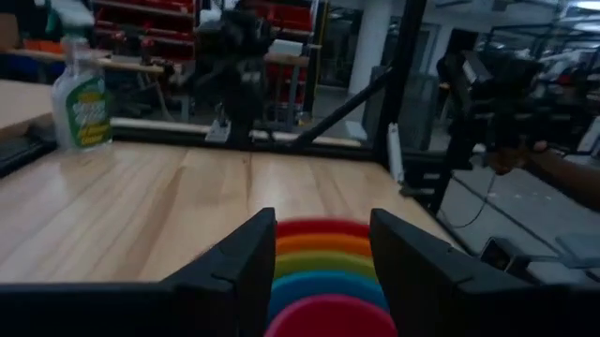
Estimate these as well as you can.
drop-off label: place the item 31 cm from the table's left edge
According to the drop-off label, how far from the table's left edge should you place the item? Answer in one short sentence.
The item should go 31 cm from the table's left edge.

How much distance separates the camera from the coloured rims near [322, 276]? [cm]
About 25.6 centimeters.

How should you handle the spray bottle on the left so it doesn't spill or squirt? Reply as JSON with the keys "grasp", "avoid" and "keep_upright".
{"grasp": "around the body of the bottle", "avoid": "squeezing the trigger", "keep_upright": true}

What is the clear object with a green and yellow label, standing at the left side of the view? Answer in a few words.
A spray bottle

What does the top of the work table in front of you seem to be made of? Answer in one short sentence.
It seems to be made of light-coloured wood.

